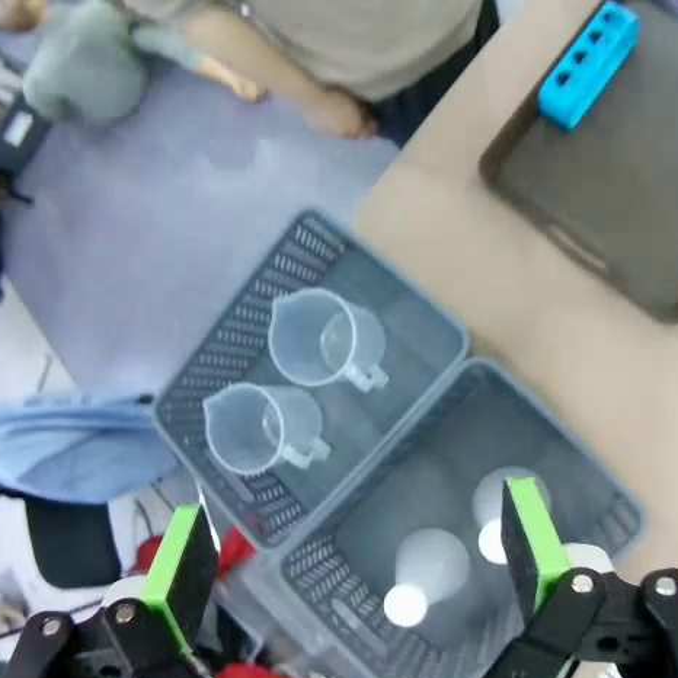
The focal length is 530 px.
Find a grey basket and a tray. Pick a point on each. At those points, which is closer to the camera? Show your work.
Grey basket: pixel (313, 255), depth ≈ 58.6 cm
Tray: pixel (646, 192), depth ≈ 47.8 cm
Depths: 47.8 < 58.6
Answer: tray
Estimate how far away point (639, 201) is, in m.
0.482
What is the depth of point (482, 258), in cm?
56.3
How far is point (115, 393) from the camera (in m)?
1.631
